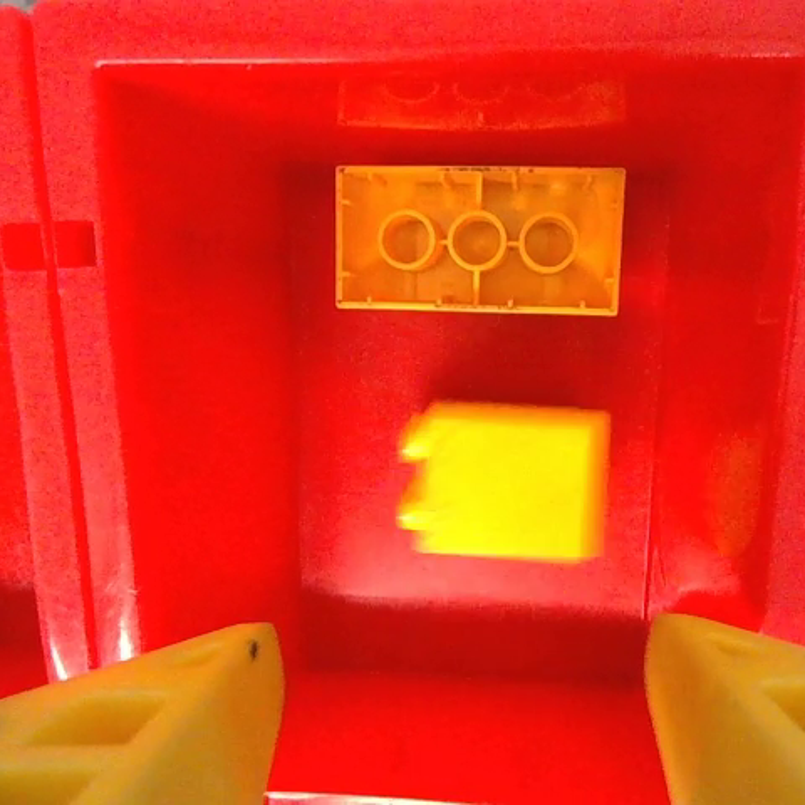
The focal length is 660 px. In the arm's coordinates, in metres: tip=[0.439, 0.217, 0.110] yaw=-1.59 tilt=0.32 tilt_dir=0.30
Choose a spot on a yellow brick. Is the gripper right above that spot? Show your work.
Yellow brick: at (505, 482)
Where the gripper would land: (489, 525)
Offset right in the picture ≈ 0.004 m
Offset up in the picture ≈ 0.010 m
Picture right, in the arm's axes = (cos(yaw), sin(yaw)) = (cos(-1.59), sin(-1.59)) = (-0.019, -1.000)
Picture up, in the arm's axes = (-sin(yaw), cos(yaw)) = (1.000, -0.019)
Move = offset right × picture right + offset up × picture up = 0.004 × (-0.019, -1.000) + 0.010 × (1.000, -0.019) = (0.010, -0.004) m
Goal = tip + move = (0.439, 0.217) + (0.010, -0.004) = (0.449, 0.213) m
Length of the move = √(0.010² + (-0.004)²) = 0.011 m
Lined up (within 0.02 m)? 0.011 < 0.02, so yes
